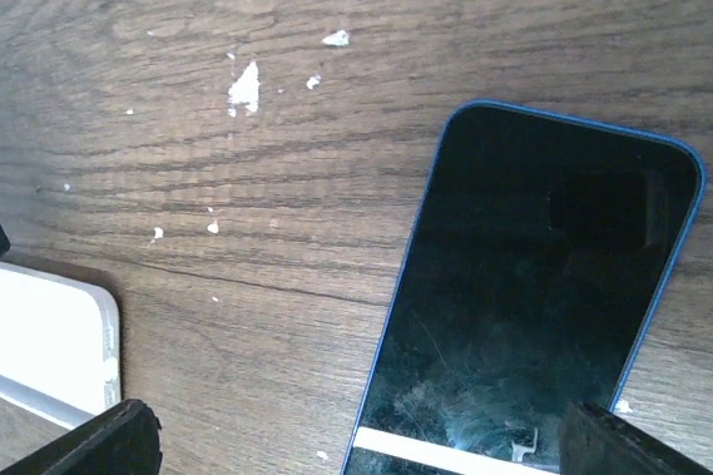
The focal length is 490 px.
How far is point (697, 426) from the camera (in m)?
0.13
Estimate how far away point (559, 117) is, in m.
0.14
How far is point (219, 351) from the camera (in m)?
0.21
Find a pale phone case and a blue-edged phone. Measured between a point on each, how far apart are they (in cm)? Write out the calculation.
Pale phone case: pixel (34, 334), depth ≈ 26.7 cm
Blue-edged phone: pixel (551, 223), depth ≈ 13.8 cm
Offset in the image plane ≈ 23.7 cm
Depth offset = 26.7 - 13.8 = 12.9 cm
Total distance = √(offset in the image plane² + depth offset²) = √(23.7² + 12.9²) = 27.0 cm
